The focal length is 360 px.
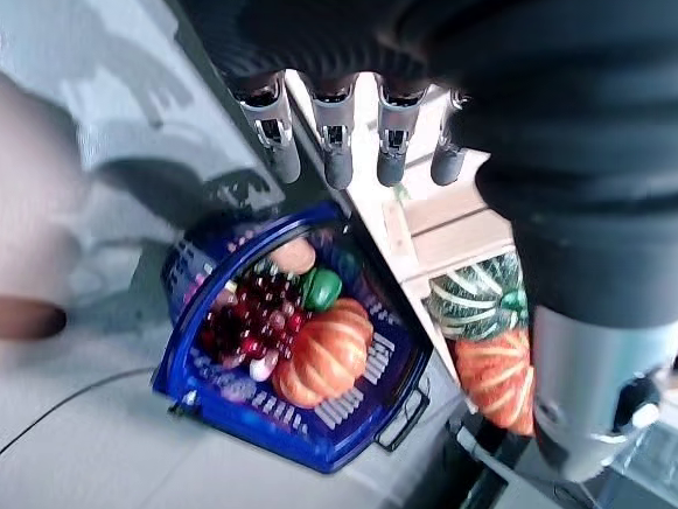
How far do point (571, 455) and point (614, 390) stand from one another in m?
0.030

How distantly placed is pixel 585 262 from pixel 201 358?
58.2cm

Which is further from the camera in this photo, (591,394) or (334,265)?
(334,265)

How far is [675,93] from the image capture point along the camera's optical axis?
0.041 meters

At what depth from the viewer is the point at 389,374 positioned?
73.1 cm

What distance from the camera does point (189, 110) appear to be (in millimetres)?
685

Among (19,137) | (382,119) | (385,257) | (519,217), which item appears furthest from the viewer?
(19,137)

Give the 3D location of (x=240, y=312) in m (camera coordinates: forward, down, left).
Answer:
(0.555, 0.089, 0.148)

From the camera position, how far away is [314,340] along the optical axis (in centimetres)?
65.2

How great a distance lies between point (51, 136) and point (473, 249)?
64.8 centimetres

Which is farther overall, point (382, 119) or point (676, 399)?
point (676, 399)

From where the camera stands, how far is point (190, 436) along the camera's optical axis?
0.902 meters

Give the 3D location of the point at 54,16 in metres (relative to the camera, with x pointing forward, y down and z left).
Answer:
(0.564, -0.340, 0.407)

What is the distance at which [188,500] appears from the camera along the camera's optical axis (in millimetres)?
964

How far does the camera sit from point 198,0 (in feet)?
0.264

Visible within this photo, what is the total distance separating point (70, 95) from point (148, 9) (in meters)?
0.181

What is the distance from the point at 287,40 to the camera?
0.083 m

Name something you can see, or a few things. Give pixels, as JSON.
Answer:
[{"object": "blue basket", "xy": [364, 425]}]
